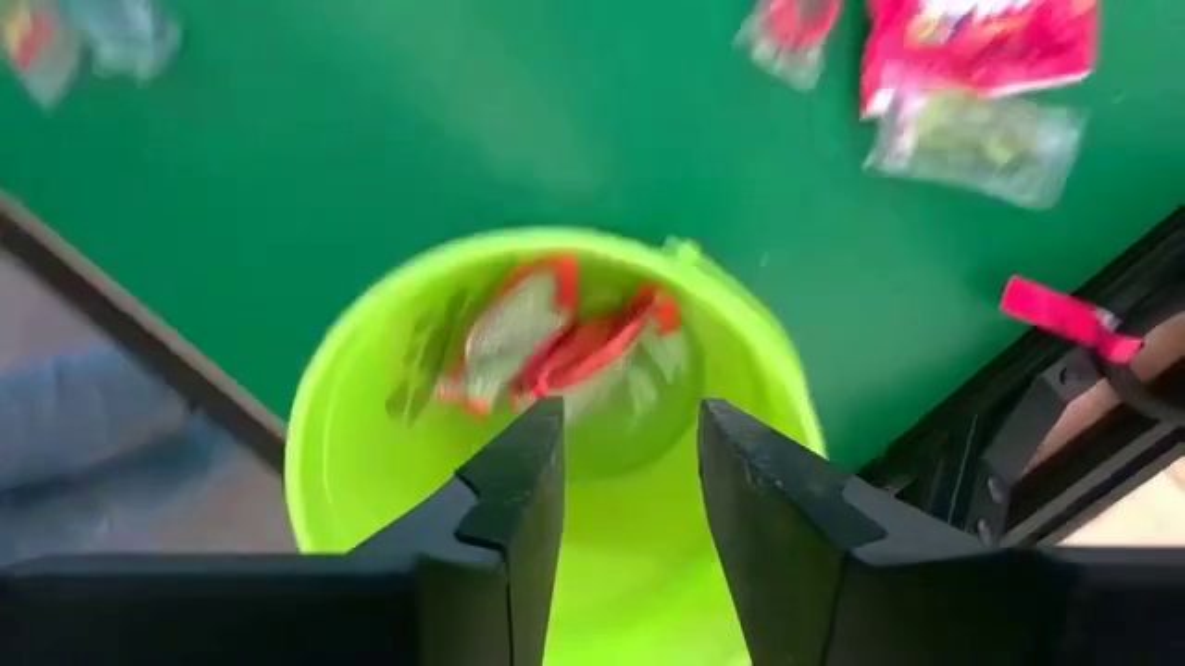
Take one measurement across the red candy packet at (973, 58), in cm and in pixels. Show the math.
True size ≈ 8.4 cm
Opposite edges: (865, 58), (1095, 58)
Size in the image = 1095 - 865 = 230 px
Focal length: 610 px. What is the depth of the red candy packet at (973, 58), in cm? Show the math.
Depth = focal length × true size / size in the image = 610 × 8.4 / 230 = 22.3 cm
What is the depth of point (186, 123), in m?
0.255
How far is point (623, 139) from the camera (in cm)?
24.4
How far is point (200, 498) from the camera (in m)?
0.311
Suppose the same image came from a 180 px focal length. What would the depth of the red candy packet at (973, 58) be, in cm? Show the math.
Depth = focal length × true size / size in the image = 180 × 8.4 / 230 = 6.6 cm
